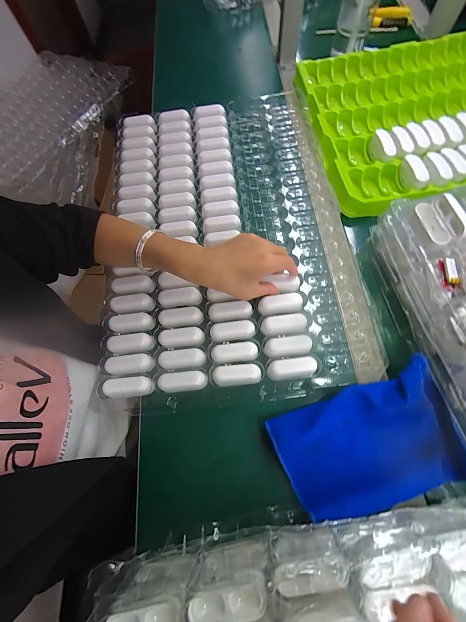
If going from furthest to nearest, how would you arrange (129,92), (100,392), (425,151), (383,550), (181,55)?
1. (129,92)
2. (181,55)
3. (425,151)
4. (100,392)
5. (383,550)

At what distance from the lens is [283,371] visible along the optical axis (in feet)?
1.090

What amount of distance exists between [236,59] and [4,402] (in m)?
0.998

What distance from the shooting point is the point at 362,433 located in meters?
0.303

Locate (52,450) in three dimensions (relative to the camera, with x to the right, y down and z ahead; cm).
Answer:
(-17.0, 13.1, 24.0)

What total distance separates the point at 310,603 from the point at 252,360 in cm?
22.9

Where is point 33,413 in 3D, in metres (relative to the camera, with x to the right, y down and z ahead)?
(-0.182, 0.093, 0.233)

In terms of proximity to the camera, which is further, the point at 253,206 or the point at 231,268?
the point at 253,206

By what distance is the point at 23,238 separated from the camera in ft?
1.045

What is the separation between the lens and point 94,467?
26.6cm

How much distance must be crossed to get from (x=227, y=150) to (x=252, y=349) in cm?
37.8

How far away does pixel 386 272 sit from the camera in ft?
1.263

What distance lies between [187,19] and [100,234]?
1.100 m

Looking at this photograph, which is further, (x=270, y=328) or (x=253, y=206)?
(x=253, y=206)

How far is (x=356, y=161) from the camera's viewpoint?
0.480m

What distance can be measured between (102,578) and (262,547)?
0.494ft

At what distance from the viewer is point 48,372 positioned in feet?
0.844

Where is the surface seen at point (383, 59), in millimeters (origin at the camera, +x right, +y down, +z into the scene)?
(330, -549, 558)

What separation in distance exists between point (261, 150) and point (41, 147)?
2.154ft

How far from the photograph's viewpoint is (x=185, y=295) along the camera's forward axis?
1.243 ft

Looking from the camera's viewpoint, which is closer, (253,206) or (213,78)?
(253,206)

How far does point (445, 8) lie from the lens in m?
0.557

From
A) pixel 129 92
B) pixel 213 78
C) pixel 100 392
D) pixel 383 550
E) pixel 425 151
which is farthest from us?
pixel 129 92
